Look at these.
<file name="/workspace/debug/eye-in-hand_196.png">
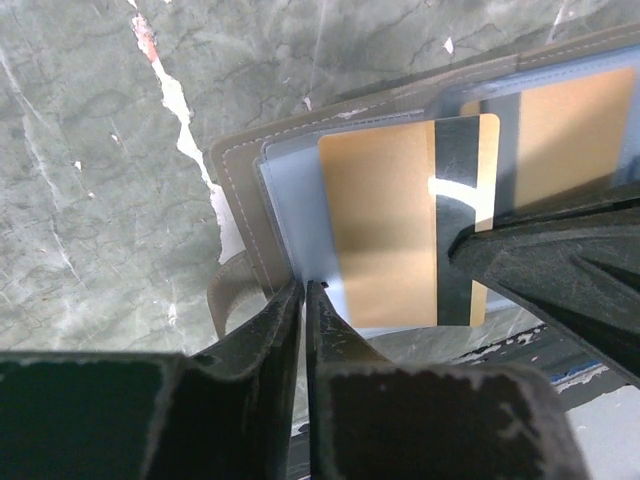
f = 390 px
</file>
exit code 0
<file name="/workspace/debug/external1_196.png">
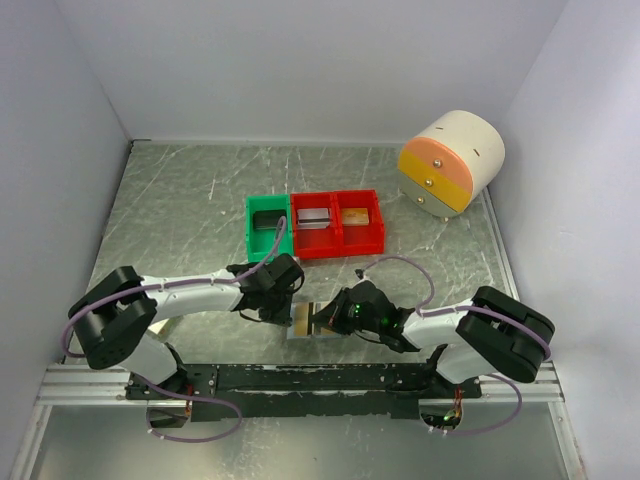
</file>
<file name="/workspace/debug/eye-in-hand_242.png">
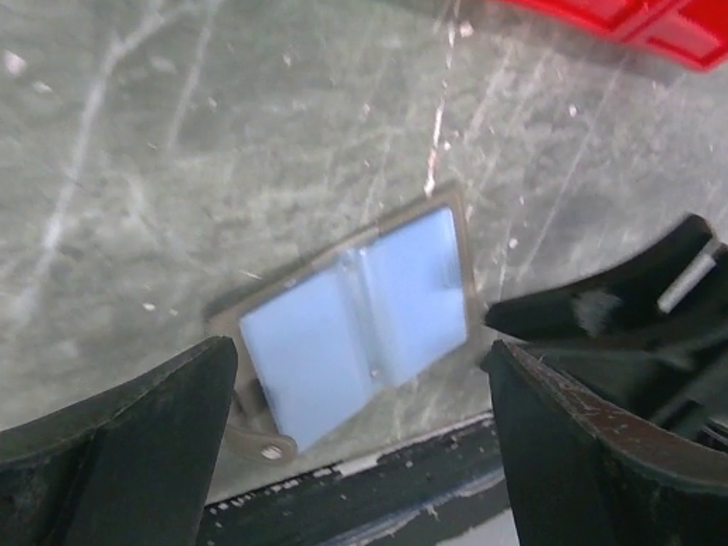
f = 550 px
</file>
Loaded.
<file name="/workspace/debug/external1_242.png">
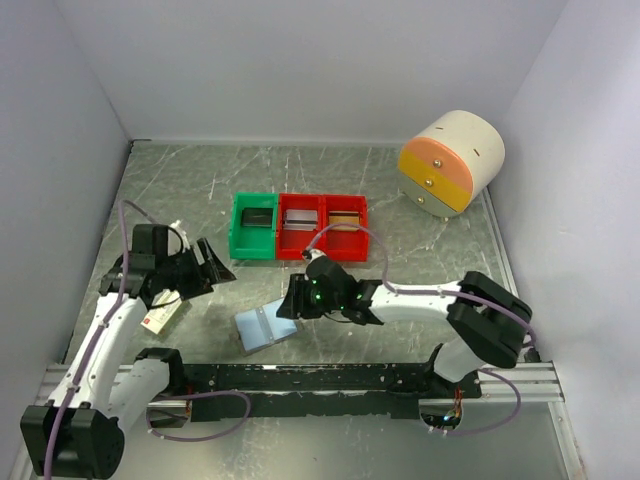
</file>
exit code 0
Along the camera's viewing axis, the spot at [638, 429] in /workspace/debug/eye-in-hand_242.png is 3 inches out.
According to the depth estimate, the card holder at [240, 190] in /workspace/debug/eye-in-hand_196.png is 5 inches from the camera.
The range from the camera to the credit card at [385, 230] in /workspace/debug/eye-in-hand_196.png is 5 inches.
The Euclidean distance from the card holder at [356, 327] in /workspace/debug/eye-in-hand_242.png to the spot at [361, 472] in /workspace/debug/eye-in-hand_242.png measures 5 inches.
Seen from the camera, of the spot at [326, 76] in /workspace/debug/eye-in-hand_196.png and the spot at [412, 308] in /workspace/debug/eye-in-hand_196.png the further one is the spot at [412, 308] in /workspace/debug/eye-in-hand_196.png.
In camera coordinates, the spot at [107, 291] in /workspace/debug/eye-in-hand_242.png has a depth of 9 inches.
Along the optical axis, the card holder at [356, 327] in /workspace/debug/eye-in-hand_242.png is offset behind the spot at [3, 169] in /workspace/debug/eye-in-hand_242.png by 4 inches.
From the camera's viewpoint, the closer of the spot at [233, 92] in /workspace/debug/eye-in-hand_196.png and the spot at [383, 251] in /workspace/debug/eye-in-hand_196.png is the spot at [233, 92] in /workspace/debug/eye-in-hand_196.png.
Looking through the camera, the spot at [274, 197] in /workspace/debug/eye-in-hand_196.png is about 5 inches away.
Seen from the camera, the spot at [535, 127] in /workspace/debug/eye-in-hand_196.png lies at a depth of 5 inches.
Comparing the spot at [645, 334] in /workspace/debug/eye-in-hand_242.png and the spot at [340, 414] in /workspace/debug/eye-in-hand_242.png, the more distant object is the spot at [340, 414] in /workspace/debug/eye-in-hand_242.png.
